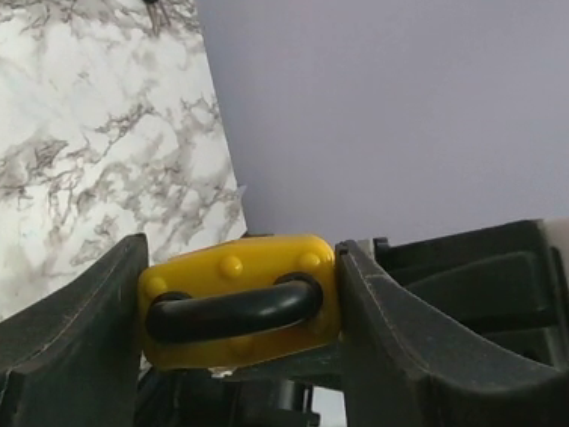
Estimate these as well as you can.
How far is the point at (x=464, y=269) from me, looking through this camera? approximately 22.8 centimeters
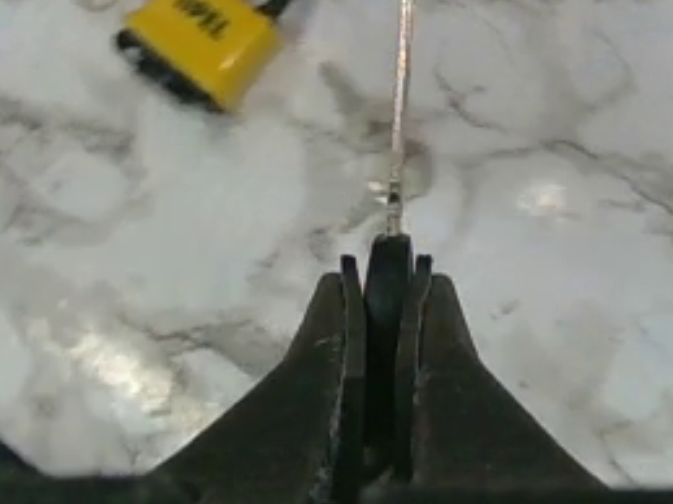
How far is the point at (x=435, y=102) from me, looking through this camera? approximately 36.2 centimeters
